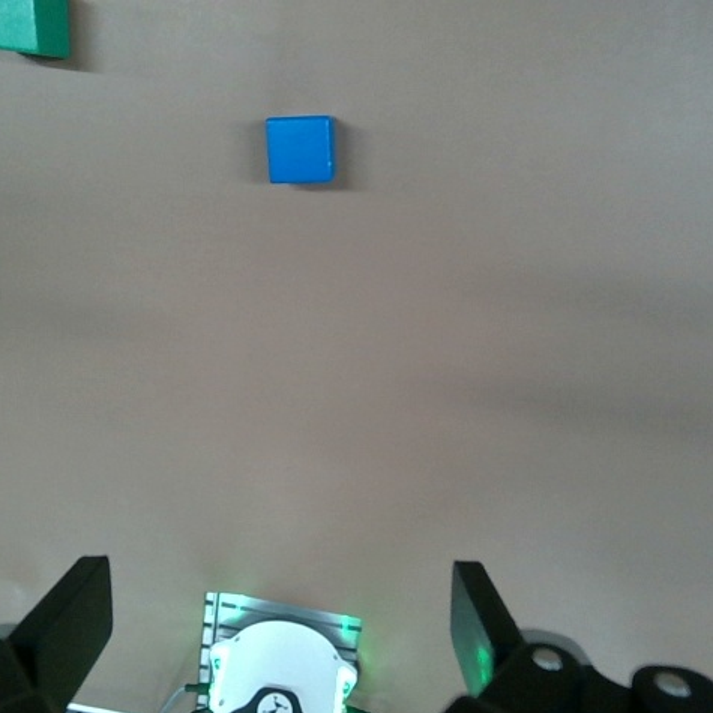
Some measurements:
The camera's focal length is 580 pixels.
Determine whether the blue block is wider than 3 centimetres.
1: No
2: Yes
2

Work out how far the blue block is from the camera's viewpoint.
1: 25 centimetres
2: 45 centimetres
2

